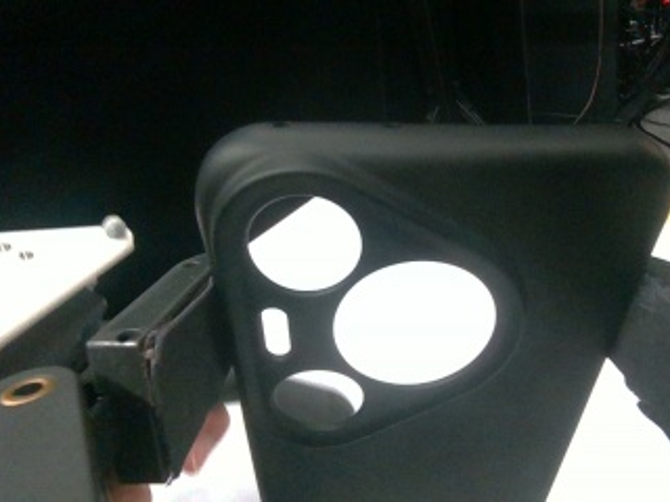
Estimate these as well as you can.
Find the distance between pixel (576, 473) and the camera.
0.240 m
Find the distance between pixel (137, 394) and the camera.
0.068 m
Find the distance between pixel (415, 164) and the camera.
0.068 m
Find the distance between pixel (160, 143) and the camera.
0.922 m
Find the distance between pixel (421, 103) and the camera.
1.569 m
Find the distance between pixel (505, 352) and the camera.
0.081 m
How far from the camera would you say pixel (275, 21) is?
1.072 m
